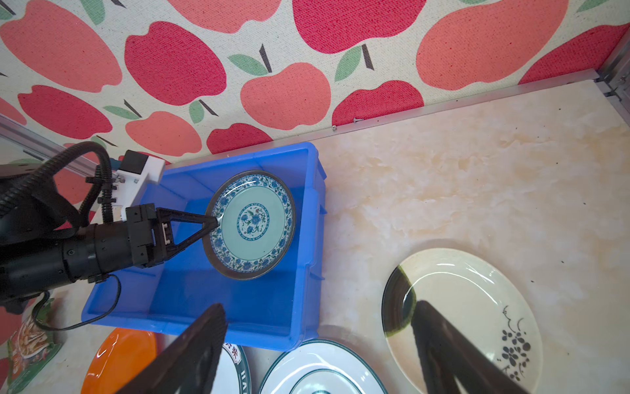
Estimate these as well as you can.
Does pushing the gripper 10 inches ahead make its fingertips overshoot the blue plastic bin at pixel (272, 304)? Yes.
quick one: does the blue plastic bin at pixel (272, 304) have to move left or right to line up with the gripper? right
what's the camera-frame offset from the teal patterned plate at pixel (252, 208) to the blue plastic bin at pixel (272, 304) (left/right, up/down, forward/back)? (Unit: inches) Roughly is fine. 1 to the right, 5 down, 1 back
